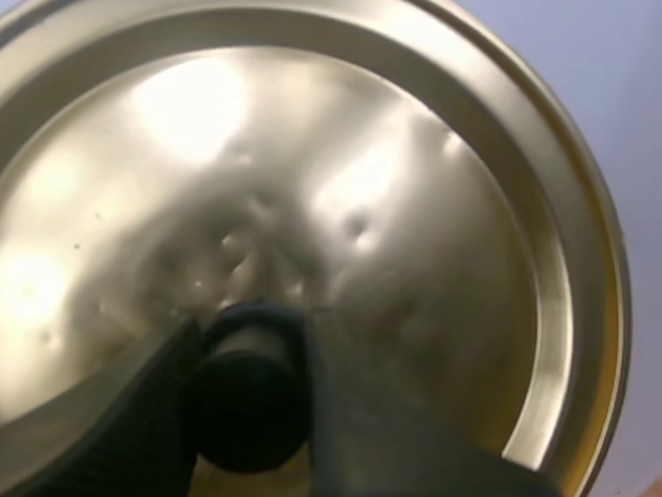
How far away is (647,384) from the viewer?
534 millimetres

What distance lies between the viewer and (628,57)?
1.392 feet

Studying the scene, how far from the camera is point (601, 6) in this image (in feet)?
1.329

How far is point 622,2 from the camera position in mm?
409

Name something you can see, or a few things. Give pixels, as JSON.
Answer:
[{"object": "lid", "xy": [430, 223]}]
